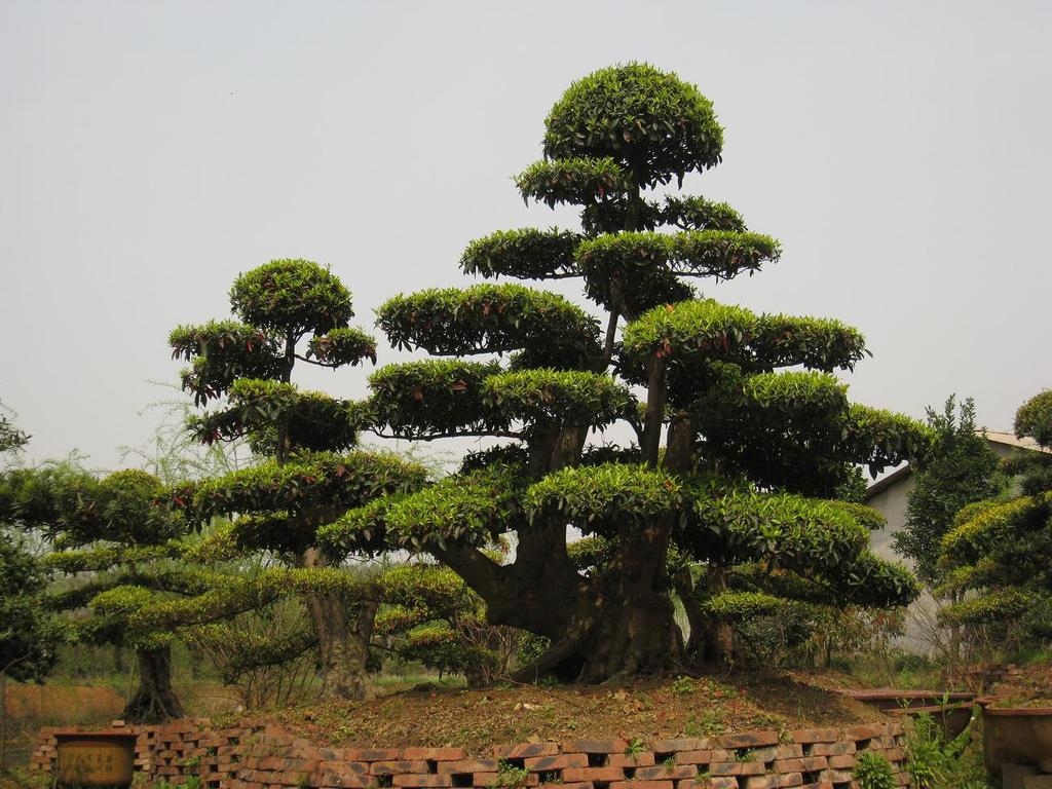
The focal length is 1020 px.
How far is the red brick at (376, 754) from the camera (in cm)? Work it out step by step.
Opposite edges: (347, 756), (398, 755)
Real size ~ 33.5 cm
Apparent size = sqrt((398 - 347)**2 + (756 - 755)**2) = 51 px
Distance = focal length * real size / apparent size = 1020 * 33.5 / 51 = 670.0 cm
